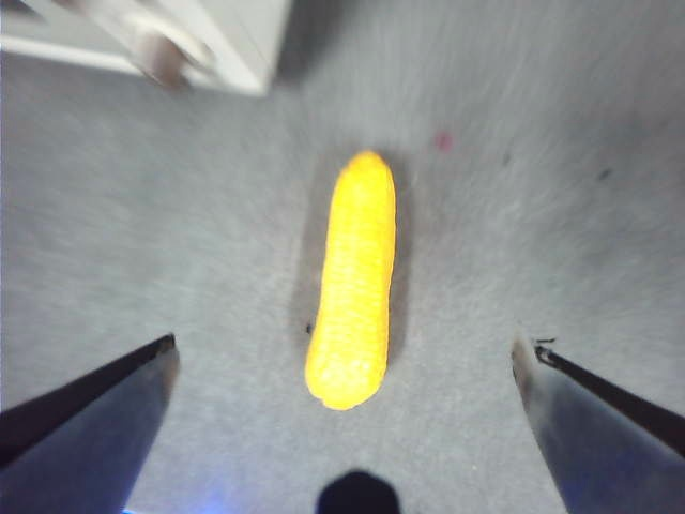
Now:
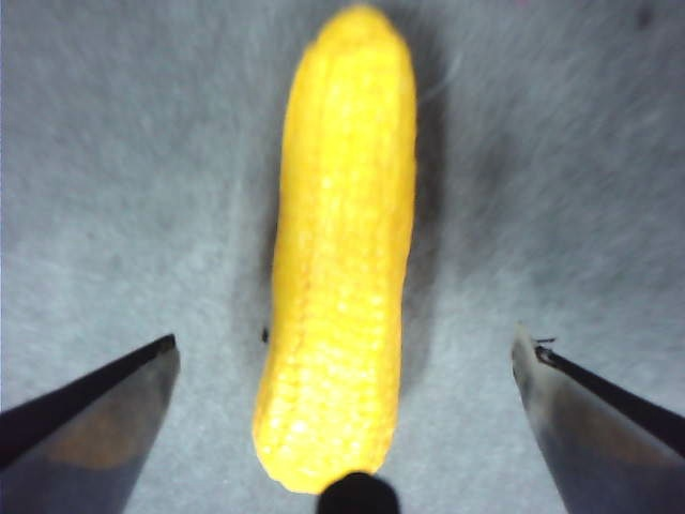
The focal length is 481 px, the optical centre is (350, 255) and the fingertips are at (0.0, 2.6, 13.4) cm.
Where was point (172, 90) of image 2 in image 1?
[266, 189]
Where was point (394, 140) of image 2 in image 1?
[385, 212]
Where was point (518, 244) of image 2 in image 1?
[451, 272]
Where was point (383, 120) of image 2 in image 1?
[379, 202]
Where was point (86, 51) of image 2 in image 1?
[220, 169]
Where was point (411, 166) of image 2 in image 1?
[394, 227]
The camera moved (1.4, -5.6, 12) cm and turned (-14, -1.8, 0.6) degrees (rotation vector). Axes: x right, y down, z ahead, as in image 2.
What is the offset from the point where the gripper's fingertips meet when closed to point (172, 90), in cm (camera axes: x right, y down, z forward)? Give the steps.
Match in image 1: (266, 189)
Lens distortion: small
Corrected for the turn = (266, 189) rotated by (14, 1.8, -0.6) degrees = (275, 64)
Disparity in x = 275 - 172 = 103 px
Pixels from centre = 275 - 350 = -75 px
Depth = (focal length · move right - pixels from centre · move ahead) / disparity = (481 · 1.4 - (-75) · 12) / 103 = (673.4 - (-900)) / 103 = 1573.4 / 103 = 15.3 cm
Right of the camera = (x - centre x) · depth / focal length = (172 - 350) · 15.3 / 481 = -5.7 cm
Down from the camera = (y - centre y) · depth / focal length = (90 - 255) · 15.3 / 481 = -5.2 cm
From the fingertips = (right, down, depth) - fingertips = (-5.7, -5.2, 15.3) - (0.0, 2.6, 13.4) = (-5.7, -7.8, 1.9) cm
Between the fingers? no
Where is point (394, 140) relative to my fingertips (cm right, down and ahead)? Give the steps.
Match in image 1: (385, 212)
Lens distortion: small
Corrected for the turn = (385, 212) rotated by (14, 1.8, -0.6) degrees = (402, 88)
Disparity in y = 88 - 140 = -52 px
Pixels from centre = 88 - 255 = -167 px
Depth = (focal length · move down - pixels from centre · move ahead) / disparity = (481 · (-5.6) - (-167) · 12) / (-52) = (-2693.6 - (-2004)) / (-52) = -689.6 / (-52) = 13.3 cm
Right of the camera = (x - centre x) · depth / focal length = (394 - 350) · 13.3 / 481 = 1.2 cm
Down from the camera = (y - centre y) · depth / focal length = (140 - 255) · 13.3 / 481 = -3.2 cm
From the fingertips = (right, down, depth) - fingertips = (1.2, -3.2, 13.3) - (0.0, 2.6, 13.4) = (1.2, -5.8, -0.1) cm
Between the fingers? no
